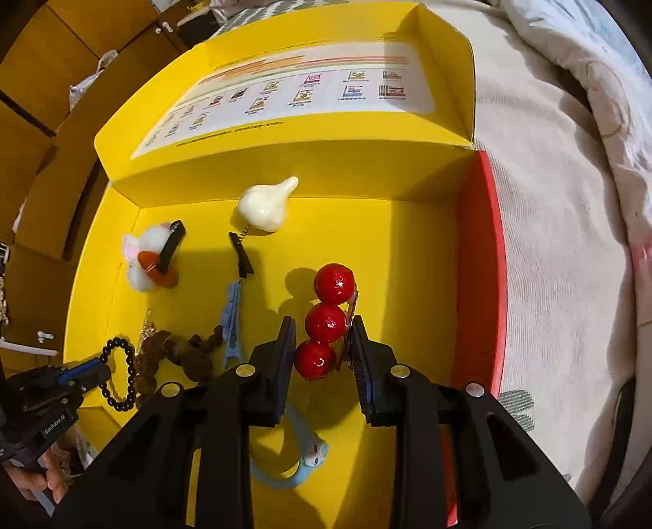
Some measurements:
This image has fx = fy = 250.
The real-world distance between the lid at (294, 102) and the red three-ball hair clip at (326, 322) is approximately 14.3 cm.
The grey-blue clip at (232, 322) lies at roughly 14.0 cm from the camera.
The camera depth at the cream clip at (265, 208) is 14.3 cm.
Comparing the surface at (445, 149) and the lid at (294, 102), the more distant object is the lid at (294, 102).
The camera depth at the red three-ball hair clip at (326, 322) is 10.6 cm.
Going straight from the grey-blue clip at (232, 322) to the cream clip at (265, 208) covers 7.0 cm.
The surface at (252, 149) sits 13.6 cm from the camera.
